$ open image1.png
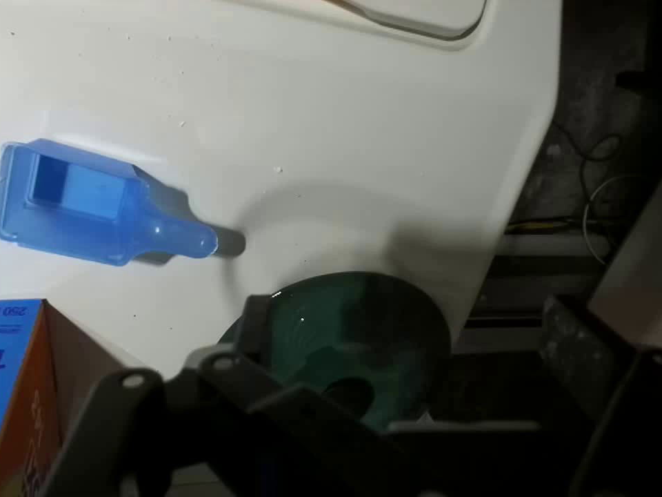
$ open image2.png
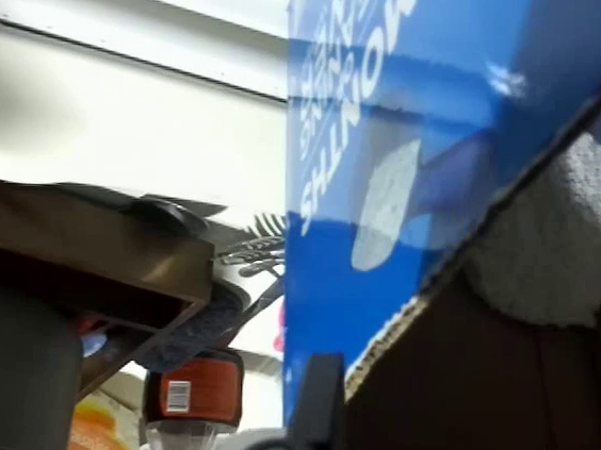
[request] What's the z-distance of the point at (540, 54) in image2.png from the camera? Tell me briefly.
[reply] 131 mm.
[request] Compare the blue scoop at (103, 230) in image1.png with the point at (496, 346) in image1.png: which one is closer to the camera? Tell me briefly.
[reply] The blue scoop at (103, 230) in image1.png is nearer the lens.
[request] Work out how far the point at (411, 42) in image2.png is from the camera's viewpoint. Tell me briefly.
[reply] Around 196 mm.
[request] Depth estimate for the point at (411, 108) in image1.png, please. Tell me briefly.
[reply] 361 mm from the camera.
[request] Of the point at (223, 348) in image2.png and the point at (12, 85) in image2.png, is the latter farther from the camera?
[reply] Nope
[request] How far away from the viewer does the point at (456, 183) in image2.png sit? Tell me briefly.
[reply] Somewhere near 156 mm.
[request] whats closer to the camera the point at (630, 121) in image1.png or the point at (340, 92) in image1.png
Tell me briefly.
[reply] Should be the point at (340, 92) in image1.png.
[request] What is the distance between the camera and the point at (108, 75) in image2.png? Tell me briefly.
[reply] About 457 mm from the camera.
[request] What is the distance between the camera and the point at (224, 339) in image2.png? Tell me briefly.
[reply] Depth: 779 mm.
